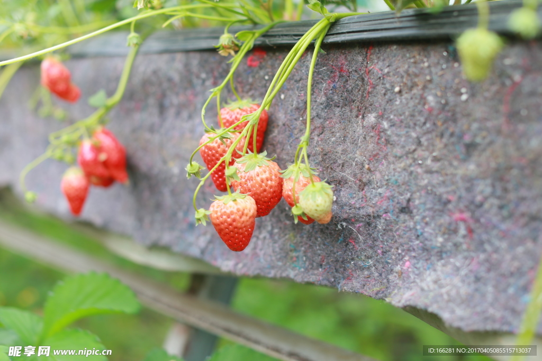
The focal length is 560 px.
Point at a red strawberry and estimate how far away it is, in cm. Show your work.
Position in the image: (260, 181)
Edges: (247, 154), (271, 209)
Apparent size = sqrt((271 - 247)^2 + (209 - 154)^2) = 60 px
True size ≈ 3.6 cm
Distance from the camera = focal length * true size / apparent size = 560 * 3.6 / 60 = 33.6 cm
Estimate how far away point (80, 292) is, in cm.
48.1
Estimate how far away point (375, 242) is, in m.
0.361
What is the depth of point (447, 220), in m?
0.327
